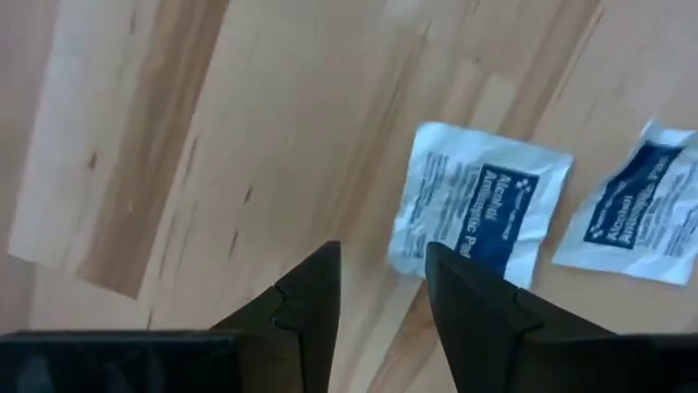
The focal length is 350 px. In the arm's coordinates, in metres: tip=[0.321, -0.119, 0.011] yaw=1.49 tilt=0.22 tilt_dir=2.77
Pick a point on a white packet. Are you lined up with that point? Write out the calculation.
White packet: pixel (480, 207)
Spot straight below the gripper: (379, 251)
Gap right in the picture ≈ 0.034 m
Gap up in the picture ≈ 0.015 m
Picture right, in the arm's axes = (cos(yaw), sin(yaw)) = (cos(1.49), sin(1.49)) = (0.081, 0.997)
Picture up, in the arm's axes = (-sin(yaw), cos(yaw)) = (-0.997, 0.081)
Move = gap right × picture right + gap up × picture up = 0.034 × (0.081, 0.997) + 0.015 × (-0.997, 0.081) = (-0.012, 0.035) m
Goal = tip + move = (0.321, -0.119) + (-0.012, 0.035) = (0.309, -0.084) m
Distance to move = √((-0.012)² + 0.035²) = 0.037 m
Lined up (within 0.02 m)? 0.037 ≥ 0.02, so no
